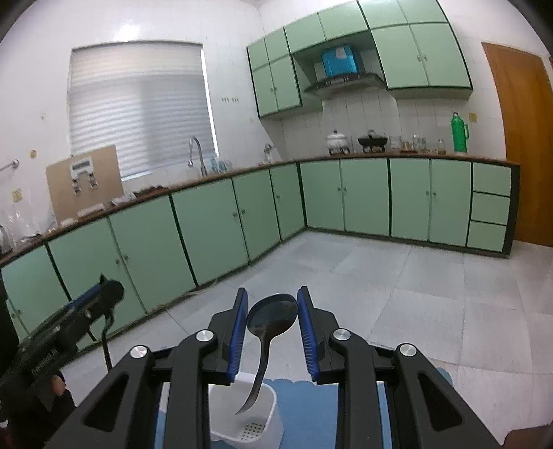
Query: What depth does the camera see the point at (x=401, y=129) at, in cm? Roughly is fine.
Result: About 191 centimetres
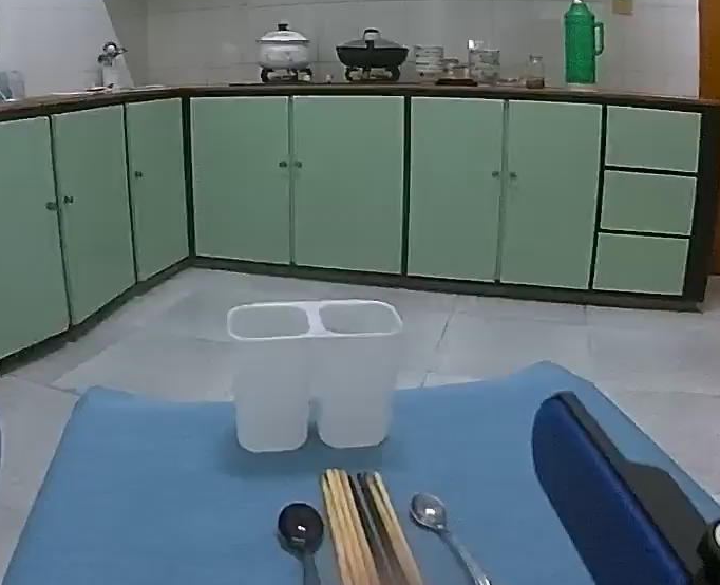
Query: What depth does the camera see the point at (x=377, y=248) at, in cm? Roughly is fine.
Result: About 258 centimetres
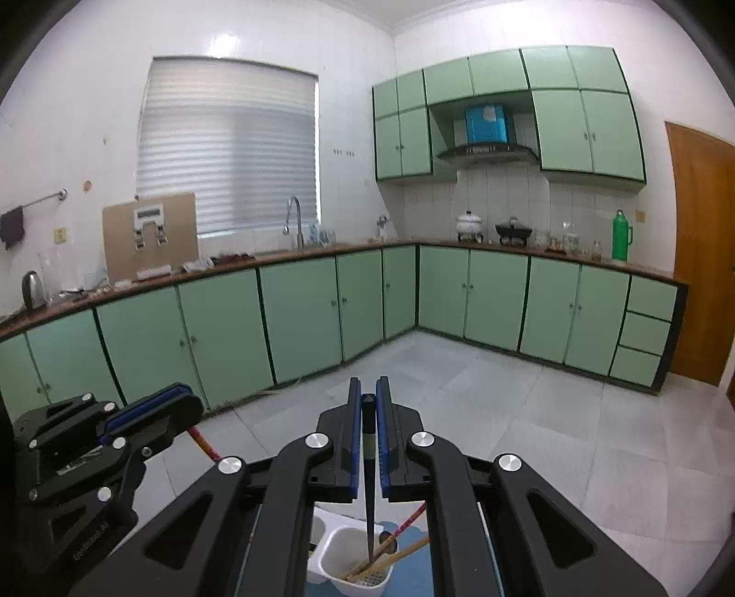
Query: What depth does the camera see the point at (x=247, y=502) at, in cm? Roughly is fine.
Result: About 6 centimetres
